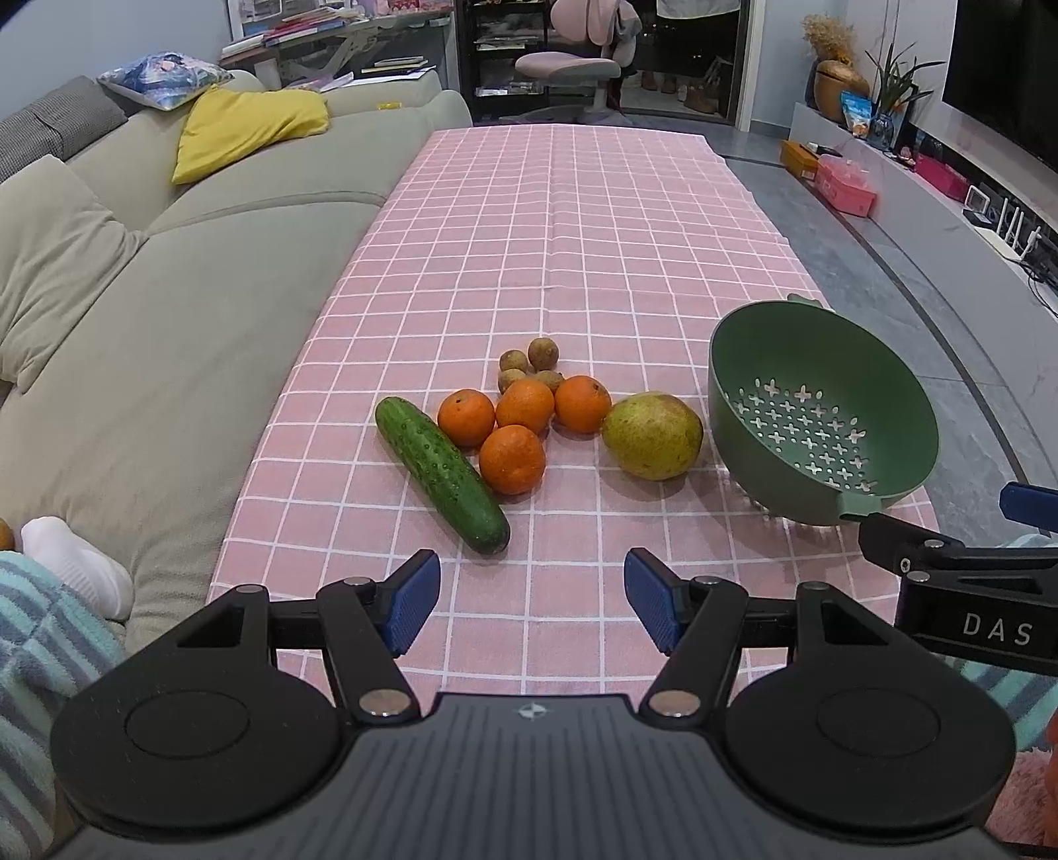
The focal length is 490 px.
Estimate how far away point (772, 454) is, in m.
0.268
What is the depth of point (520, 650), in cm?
28.2
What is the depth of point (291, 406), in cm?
41.7
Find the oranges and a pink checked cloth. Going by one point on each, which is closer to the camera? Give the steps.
Oranges: pixel (512, 433), depth: about 33.5 cm
Pink checked cloth: pixel (561, 218), depth: about 62.4 cm
Comparison: 33.5 < 62.4
Closer to the camera: oranges
